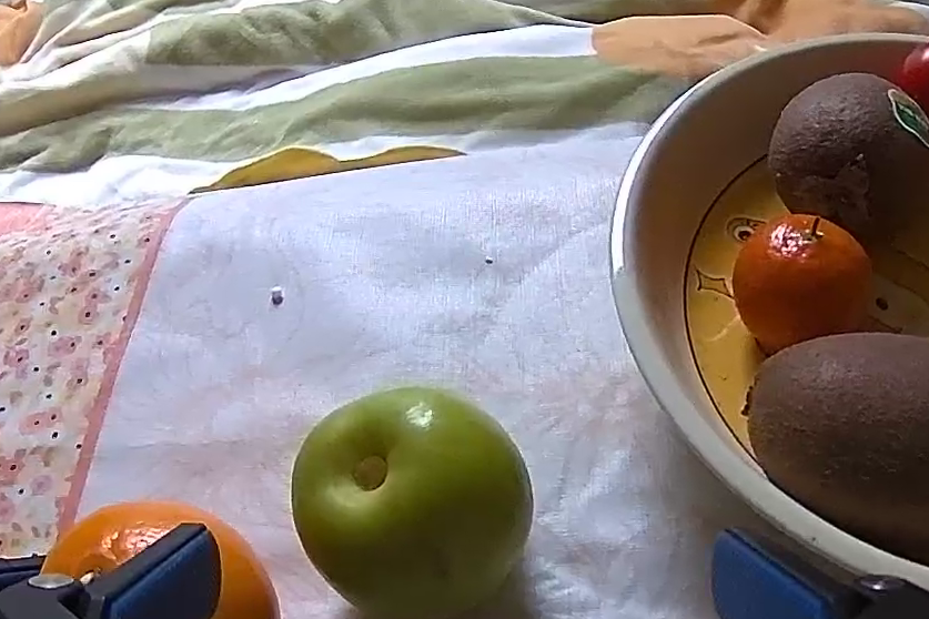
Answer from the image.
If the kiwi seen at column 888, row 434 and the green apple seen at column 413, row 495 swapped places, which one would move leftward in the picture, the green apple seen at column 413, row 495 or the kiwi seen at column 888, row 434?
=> the kiwi
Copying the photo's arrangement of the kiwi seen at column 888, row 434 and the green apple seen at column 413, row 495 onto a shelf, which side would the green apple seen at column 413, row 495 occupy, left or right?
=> left
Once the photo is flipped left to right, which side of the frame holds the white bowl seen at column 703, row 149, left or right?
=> left
